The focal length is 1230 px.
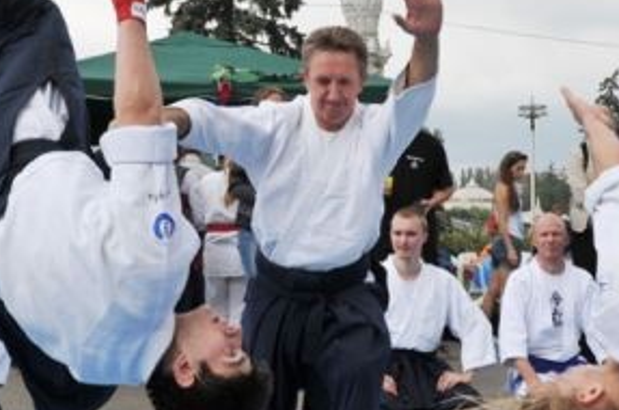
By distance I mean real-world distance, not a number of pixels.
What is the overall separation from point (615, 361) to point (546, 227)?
497cm

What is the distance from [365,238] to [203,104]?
833mm

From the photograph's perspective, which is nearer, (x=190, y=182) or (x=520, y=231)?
(x=190, y=182)

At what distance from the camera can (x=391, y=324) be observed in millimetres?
7539

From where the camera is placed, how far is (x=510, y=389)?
7.74 metres

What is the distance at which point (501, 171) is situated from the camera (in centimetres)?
975

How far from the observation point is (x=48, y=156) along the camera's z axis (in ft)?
10.7

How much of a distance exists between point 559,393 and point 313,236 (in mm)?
1970

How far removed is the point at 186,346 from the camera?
3278mm

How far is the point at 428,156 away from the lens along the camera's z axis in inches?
375

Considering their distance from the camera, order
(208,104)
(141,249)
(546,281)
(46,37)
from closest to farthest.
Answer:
(141,249) < (46,37) < (208,104) < (546,281)

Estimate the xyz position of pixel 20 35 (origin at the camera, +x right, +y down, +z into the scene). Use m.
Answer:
(-0.86, -0.50, 3.75)

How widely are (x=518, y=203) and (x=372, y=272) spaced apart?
469 cm

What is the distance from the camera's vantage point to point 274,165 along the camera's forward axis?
4.65 meters

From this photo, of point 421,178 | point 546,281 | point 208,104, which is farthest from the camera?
point 421,178

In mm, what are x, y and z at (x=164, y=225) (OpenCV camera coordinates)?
(-338, 49, 2924)

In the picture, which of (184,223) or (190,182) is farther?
(190,182)

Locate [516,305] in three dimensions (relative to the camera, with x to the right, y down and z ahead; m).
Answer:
(1.28, 0.62, 7.51)

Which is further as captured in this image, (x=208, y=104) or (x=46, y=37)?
(x=208, y=104)

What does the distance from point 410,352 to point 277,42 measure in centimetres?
2243

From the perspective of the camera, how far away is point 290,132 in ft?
15.4

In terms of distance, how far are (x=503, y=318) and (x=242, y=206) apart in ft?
6.17

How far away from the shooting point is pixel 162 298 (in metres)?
2.98
